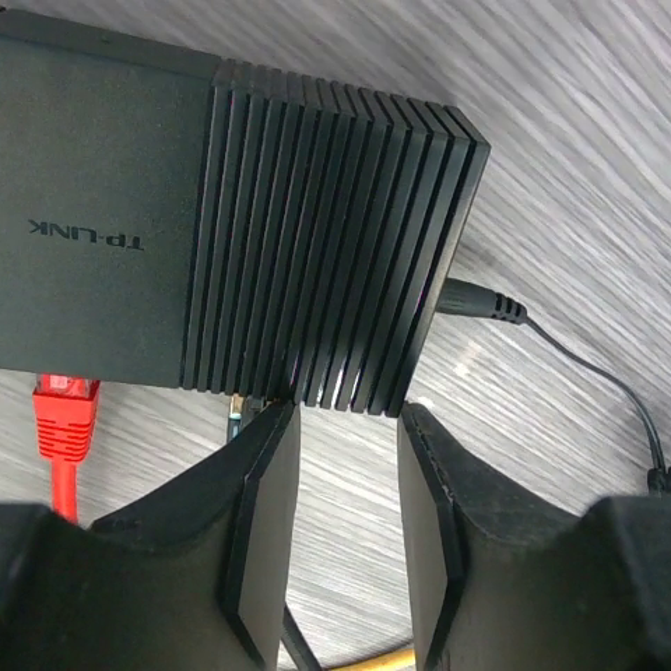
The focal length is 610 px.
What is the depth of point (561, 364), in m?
0.174
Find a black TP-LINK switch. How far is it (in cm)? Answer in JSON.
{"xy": [83, 201], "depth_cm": 10.8}
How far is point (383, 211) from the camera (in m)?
0.115
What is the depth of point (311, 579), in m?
0.214
